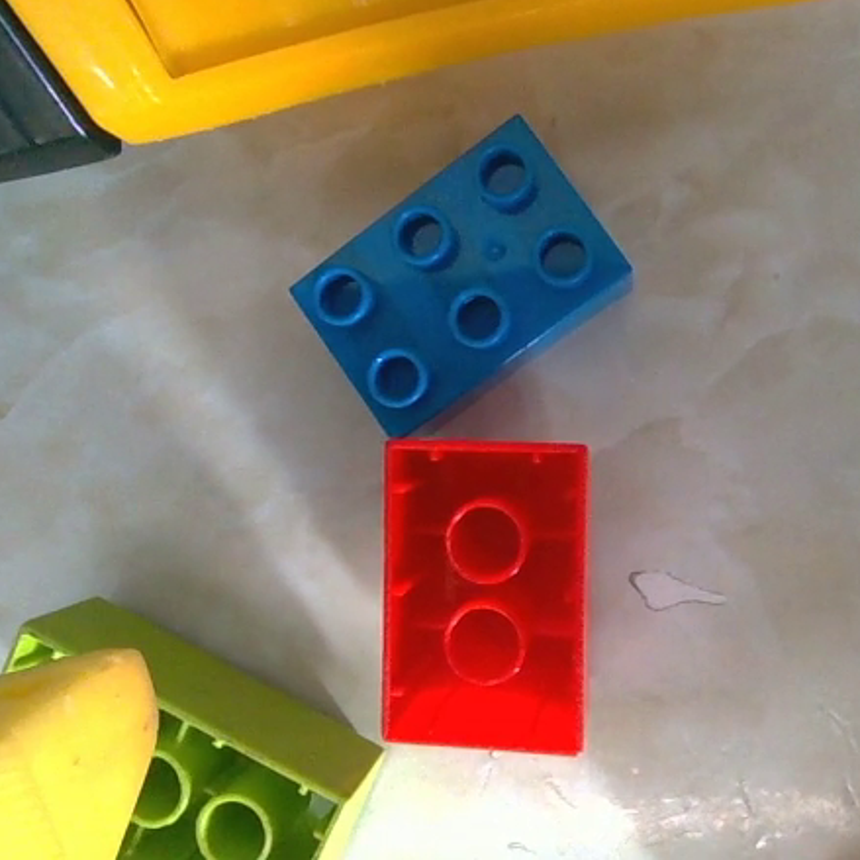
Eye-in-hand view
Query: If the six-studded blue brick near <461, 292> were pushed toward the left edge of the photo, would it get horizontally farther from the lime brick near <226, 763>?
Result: no
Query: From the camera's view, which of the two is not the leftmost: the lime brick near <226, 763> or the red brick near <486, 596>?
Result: the red brick
